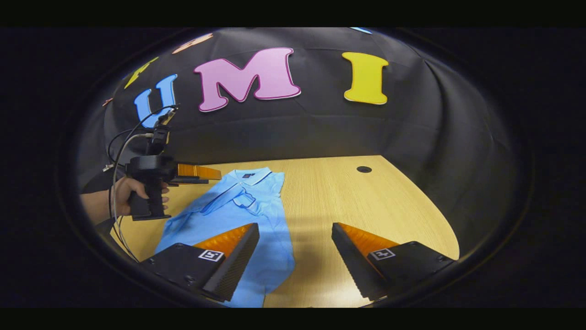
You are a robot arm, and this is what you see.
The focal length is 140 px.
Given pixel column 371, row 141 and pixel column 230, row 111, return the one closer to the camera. Pixel column 230, row 111
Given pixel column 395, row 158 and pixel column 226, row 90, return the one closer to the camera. Pixel column 226, row 90
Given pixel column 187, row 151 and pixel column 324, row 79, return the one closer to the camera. Pixel column 324, row 79
